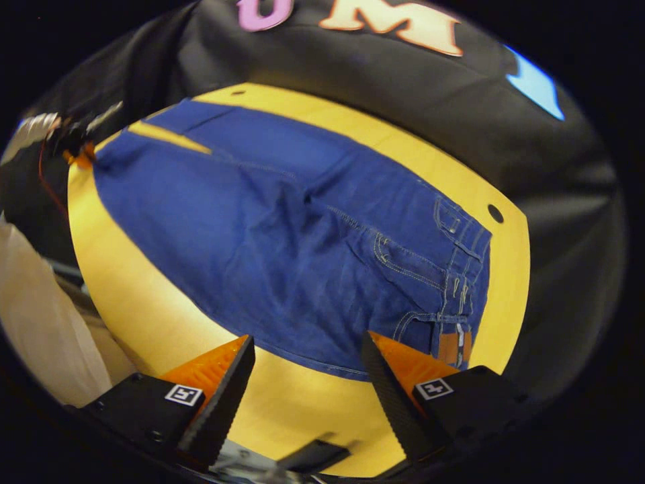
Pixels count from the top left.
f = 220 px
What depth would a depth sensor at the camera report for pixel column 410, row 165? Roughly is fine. ~41 centimetres.
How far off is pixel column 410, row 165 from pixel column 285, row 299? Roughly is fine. ~40 centimetres.
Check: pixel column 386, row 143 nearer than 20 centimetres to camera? Nope.
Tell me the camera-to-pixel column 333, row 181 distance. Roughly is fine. ~31 centimetres.
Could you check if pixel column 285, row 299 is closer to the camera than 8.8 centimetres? Nope.
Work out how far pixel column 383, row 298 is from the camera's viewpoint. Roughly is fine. ~21 centimetres.
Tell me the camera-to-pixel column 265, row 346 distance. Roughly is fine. ~18 centimetres.
